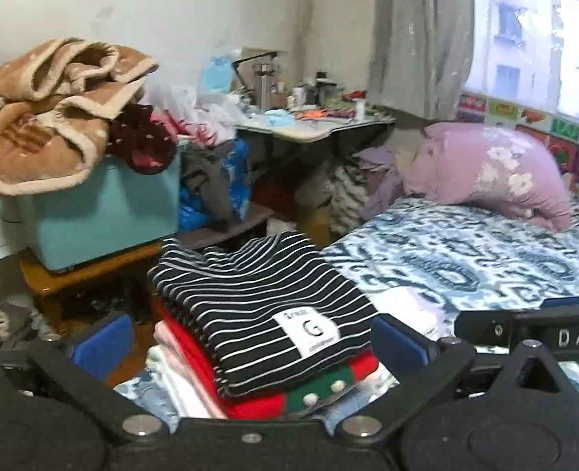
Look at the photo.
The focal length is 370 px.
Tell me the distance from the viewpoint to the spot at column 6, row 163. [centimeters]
It's 61.8 cm away.
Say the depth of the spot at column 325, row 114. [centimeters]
Depth: 162.0 cm.
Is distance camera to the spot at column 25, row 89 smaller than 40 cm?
no
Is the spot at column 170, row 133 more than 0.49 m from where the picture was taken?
yes
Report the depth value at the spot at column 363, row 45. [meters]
1.780 m, roughly.
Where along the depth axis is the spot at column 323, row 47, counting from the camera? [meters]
Roughly 1.932 m from the viewpoint.
